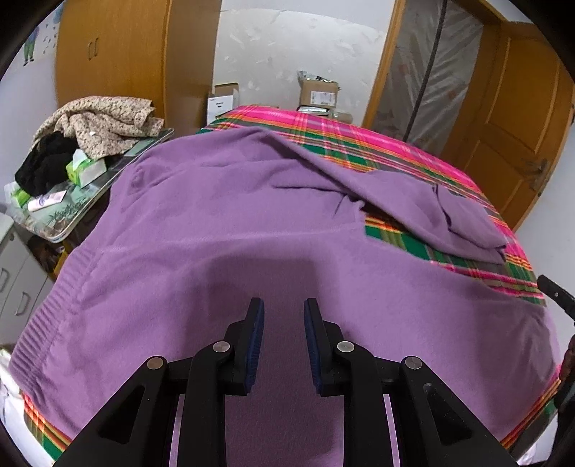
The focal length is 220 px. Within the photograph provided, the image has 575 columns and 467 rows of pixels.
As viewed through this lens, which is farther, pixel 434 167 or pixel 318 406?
pixel 434 167

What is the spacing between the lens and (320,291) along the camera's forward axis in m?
0.163

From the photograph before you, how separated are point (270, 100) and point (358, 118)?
1.796 feet

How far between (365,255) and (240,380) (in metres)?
0.158

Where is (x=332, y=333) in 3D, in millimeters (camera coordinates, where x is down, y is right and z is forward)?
(37, 20, 88)

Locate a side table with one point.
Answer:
(72,219)

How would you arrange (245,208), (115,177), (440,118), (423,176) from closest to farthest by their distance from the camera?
(245,208), (423,176), (115,177), (440,118)

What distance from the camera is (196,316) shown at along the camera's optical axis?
0.128m

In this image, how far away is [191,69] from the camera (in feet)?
2.426

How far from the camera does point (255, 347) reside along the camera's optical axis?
0.275 ft

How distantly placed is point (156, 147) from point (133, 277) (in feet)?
0.588

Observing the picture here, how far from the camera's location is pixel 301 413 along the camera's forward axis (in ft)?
0.337

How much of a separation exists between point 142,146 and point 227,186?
61.0 centimetres

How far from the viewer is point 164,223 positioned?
0.166 m

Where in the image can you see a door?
(521, 126)

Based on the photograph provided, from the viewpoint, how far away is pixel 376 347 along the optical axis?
0.451 ft

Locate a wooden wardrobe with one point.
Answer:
(115, 65)

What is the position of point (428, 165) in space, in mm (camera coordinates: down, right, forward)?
(-209, 367, 457)

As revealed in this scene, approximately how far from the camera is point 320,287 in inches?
6.48

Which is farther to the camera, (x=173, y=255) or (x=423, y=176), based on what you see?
(x=423, y=176)

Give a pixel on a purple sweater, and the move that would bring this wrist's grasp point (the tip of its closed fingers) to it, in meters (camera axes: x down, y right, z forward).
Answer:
[234,230], offset (-0.048, -0.043, 0.050)
